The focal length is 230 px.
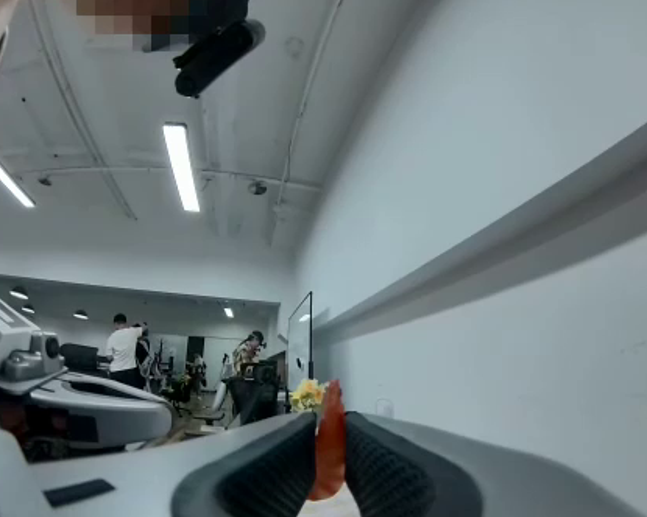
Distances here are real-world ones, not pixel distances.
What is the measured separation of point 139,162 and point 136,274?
1.73m

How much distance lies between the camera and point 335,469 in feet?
0.27

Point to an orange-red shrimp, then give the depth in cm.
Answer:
[329, 457], 8.4 cm

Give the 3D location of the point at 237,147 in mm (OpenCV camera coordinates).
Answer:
(-879, -1173, 2317)

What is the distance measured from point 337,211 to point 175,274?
2.81 meters

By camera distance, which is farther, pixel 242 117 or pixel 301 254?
pixel 301 254

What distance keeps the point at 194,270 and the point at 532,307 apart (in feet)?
12.85

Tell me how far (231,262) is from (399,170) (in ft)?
10.40

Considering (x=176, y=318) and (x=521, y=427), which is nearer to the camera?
(x=521, y=427)

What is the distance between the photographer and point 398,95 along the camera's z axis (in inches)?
47.79

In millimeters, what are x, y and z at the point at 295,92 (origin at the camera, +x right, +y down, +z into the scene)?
(-241, -1431, 1853)

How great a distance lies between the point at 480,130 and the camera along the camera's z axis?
65.6 cm

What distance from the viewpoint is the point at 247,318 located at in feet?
16.68

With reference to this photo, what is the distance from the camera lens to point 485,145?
63.8cm

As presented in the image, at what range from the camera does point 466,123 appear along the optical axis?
28.21 inches

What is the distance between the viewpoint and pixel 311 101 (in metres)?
1.83

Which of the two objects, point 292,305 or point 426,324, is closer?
point 426,324

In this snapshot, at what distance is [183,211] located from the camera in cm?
338.4
